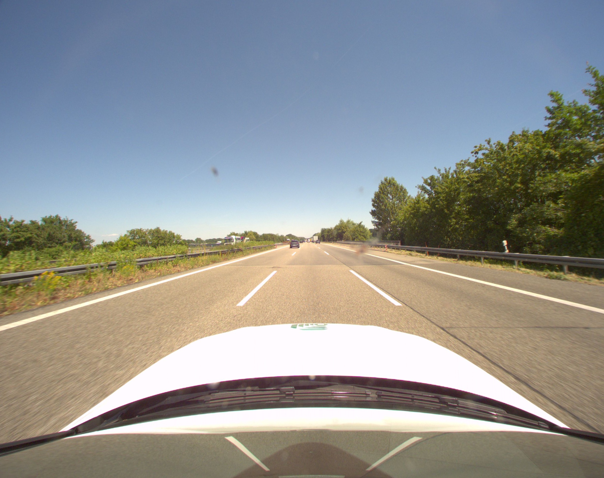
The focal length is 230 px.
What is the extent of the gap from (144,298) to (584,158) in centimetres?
1647

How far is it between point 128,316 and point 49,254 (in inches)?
1406

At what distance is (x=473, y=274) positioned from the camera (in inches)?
370

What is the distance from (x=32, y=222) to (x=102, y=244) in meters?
11.4

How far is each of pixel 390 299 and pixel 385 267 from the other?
6.97 m

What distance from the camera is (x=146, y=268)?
10.7m

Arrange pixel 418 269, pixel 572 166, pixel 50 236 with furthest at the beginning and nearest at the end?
1. pixel 50 236
2. pixel 572 166
3. pixel 418 269

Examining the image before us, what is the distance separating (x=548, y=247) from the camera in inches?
432

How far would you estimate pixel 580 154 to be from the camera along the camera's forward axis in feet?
30.0

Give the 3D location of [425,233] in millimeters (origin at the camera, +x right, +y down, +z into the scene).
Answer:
(12301, -369, 23288)

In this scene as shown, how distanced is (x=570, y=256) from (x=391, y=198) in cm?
2996

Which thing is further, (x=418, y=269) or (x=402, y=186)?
(x=402, y=186)

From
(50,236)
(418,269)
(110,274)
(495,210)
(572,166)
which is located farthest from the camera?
(50,236)

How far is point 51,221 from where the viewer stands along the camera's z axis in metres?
30.4

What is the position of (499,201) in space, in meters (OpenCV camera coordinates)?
(13.41, -2.45, 15.64)

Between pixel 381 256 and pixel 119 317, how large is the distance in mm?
17886

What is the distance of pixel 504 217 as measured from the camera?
48.4ft

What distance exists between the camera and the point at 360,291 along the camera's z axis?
22.0ft

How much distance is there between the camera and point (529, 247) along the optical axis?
1350 cm

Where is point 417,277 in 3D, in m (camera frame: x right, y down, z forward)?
(4.39, 1.54, 8.93)

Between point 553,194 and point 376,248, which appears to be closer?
point 553,194

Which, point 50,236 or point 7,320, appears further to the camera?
point 50,236

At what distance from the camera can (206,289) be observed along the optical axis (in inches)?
282
